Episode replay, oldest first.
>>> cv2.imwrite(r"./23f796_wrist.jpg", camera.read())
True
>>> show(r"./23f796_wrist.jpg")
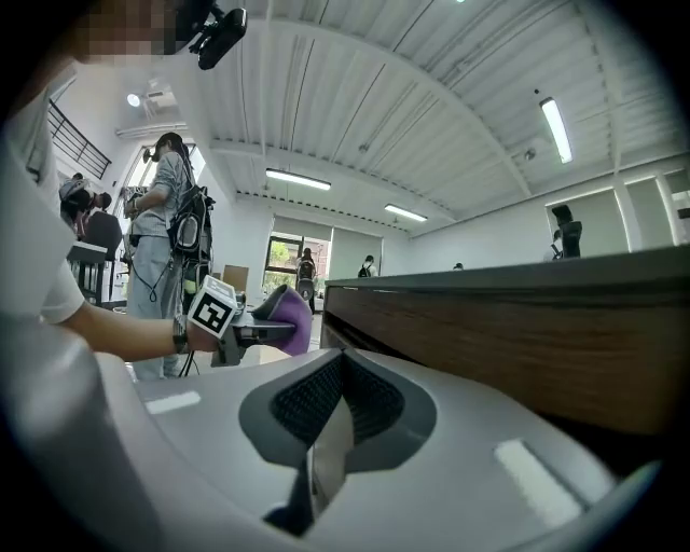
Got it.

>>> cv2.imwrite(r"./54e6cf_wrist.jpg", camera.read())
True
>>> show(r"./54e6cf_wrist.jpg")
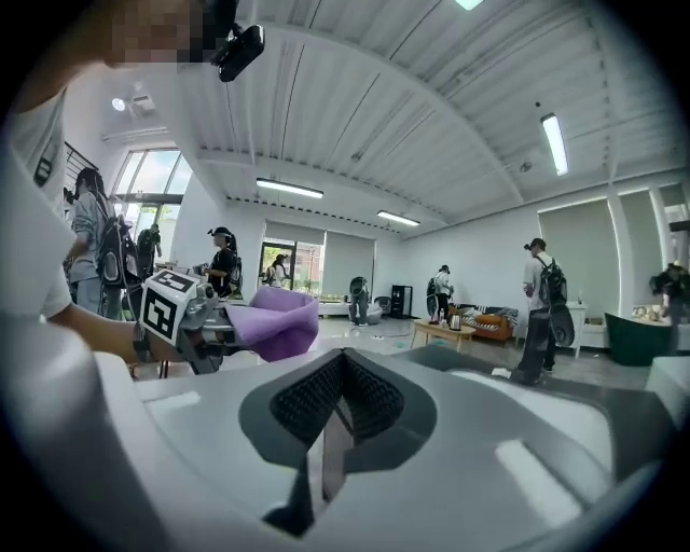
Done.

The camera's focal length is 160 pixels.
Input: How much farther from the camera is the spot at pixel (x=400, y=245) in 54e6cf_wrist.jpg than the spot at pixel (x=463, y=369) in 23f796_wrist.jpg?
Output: 5.38m
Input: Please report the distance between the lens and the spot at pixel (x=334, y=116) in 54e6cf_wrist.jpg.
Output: 1.53m
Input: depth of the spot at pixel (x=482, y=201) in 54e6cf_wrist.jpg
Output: 2.77m
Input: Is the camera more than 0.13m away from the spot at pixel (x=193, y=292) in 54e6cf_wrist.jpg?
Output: Yes
